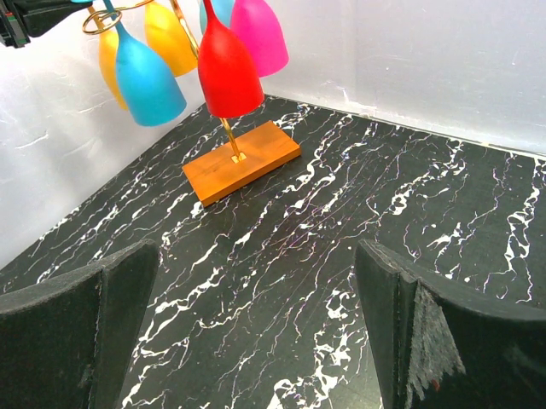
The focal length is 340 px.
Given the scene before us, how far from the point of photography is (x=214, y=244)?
1.821 ft

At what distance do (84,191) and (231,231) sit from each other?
0.377 meters

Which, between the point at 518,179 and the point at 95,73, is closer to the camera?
the point at 518,179

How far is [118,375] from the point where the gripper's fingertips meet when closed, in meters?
0.070

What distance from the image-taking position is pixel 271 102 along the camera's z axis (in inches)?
31.35

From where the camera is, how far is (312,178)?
0.604m

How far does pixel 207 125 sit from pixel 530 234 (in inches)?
25.67

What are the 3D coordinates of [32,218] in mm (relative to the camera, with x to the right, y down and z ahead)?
(-484, 22, 668)

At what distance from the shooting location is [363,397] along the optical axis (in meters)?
0.368

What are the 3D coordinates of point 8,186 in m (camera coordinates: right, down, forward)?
(-0.497, -0.040, 0.622)

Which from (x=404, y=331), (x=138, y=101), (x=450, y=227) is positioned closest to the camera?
(x=404, y=331)

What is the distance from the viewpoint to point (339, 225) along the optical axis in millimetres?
525

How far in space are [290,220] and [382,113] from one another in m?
0.307

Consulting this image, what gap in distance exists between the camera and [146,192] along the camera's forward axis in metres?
0.684

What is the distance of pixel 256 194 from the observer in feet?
1.999

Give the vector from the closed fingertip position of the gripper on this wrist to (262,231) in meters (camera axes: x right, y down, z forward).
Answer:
(-0.010, 0.022, 0.402)

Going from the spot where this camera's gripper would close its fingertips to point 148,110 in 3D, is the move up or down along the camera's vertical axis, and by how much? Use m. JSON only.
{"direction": "up", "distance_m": 0.150}

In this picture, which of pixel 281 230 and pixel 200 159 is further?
pixel 200 159

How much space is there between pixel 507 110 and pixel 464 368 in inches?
23.81

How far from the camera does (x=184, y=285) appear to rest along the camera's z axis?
0.517 metres

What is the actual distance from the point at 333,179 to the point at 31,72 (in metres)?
0.569

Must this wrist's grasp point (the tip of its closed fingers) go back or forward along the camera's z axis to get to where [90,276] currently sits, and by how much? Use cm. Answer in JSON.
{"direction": "back", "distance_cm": 5.5}

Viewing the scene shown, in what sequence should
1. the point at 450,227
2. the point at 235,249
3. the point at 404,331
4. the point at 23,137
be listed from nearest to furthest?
the point at 404,331 < the point at 450,227 < the point at 235,249 < the point at 23,137

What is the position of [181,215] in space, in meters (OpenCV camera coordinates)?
(-0.170, 0.014, 0.618)

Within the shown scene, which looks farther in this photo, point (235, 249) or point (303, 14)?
point (303, 14)

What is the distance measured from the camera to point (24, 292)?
0.084 metres

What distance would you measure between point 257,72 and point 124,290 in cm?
40.2
